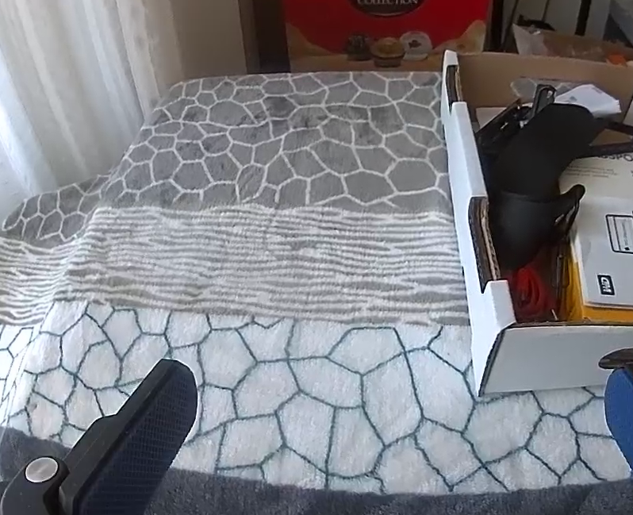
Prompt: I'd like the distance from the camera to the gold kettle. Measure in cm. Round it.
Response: not in the image

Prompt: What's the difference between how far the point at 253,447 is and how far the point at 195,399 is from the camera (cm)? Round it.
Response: approx. 11 cm

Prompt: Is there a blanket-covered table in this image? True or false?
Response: true

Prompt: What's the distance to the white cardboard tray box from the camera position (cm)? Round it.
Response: approx. 19 cm

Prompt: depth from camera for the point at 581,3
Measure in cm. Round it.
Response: approx. 89 cm

